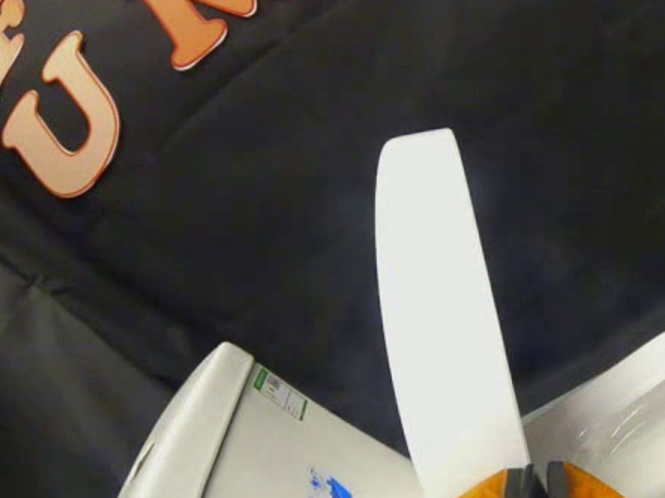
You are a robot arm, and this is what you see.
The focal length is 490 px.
[request] Estimate the distance between the camera and pixel (224, 77).
[A] 36.1 inches
[B] 72.1 inches
[C] 18.1 inches
[reply] A
[request] Which is nearer to the camera, would you say: pixel (535, 236) or pixel (119, 312)?
[A] pixel (119, 312)
[B] pixel (535, 236)
[reply] B
[request] What distance separates pixel (347, 305) from the camera?
[A] 28.4 inches
[B] 65.8 inches
[C] 18.6 inches
[D] 43.2 inches
[reply] D
[request] Tell me how far into the scene pixel (637, 186) sits, measured from the camera.
[A] 10.8 inches
[B] 34.9 inches
[C] 19.4 inches
[D] 62.8 inches
[reply] B
[request] Out of pixel (215, 362) and pixel (143, 419), which one is the farther away?
[A] pixel (143, 419)
[B] pixel (215, 362)
[reply] A
